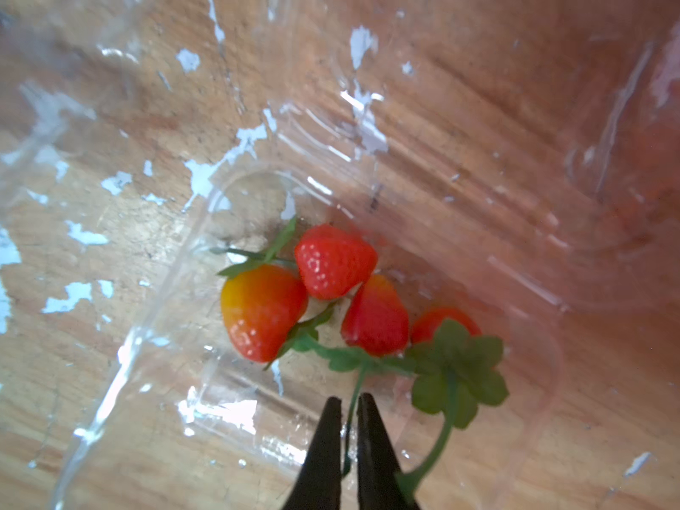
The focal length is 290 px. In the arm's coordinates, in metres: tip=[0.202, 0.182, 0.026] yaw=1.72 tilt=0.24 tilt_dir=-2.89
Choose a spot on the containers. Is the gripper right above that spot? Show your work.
Containers: pixel (128, 345)
Where the gripper would land: (354, 387)
Gap right in the picture: about -0.085 m
Gap up in the picture: about 0.014 m
Picture right, in the arm's axes = (cos(yaw), sin(yaw)) = (cos(1.72), sin(1.72)) = (-0.149, 0.989)
Picture up, in the arm's axes = (-sin(yaw), cos(yaw)) = (-0.989, -0.149)
Move = gap right * picture right + gap up * picture up = -0.085 * (-0.149, 0.989) + 0.014 * (-0.989, -0.149) = (-0.001, -0.086) m
Target = tip + move = (0.202, 0.182) + (-0.001, -0.086) = (0.201, 0.096) m
Distance to move = sqrt((-0.001)^2 + (-0.086)^2) = 0.086 m
Lined up (within 0.02 m)? 0.086 >= 0.02, so no
